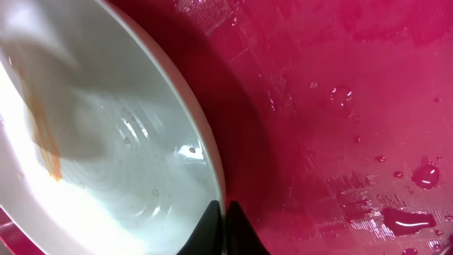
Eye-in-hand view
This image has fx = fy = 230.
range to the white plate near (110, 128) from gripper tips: 68 mm.
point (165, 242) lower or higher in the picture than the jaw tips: Lower.
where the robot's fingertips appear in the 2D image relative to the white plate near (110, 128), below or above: Below.
